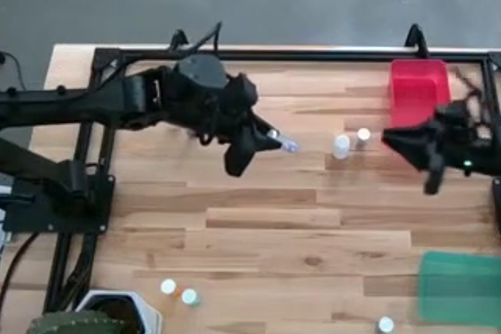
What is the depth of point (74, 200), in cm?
91.2
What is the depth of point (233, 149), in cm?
76.0
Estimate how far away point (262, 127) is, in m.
0.859
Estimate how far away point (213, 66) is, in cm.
72.2
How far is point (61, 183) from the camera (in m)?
0.881
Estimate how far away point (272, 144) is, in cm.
84.5
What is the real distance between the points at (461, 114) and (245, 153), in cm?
32.1
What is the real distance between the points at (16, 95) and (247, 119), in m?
0.345
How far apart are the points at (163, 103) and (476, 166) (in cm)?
47.9
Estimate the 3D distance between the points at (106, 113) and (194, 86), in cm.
12.8
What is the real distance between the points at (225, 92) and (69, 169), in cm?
34.4
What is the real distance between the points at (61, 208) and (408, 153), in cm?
63.3
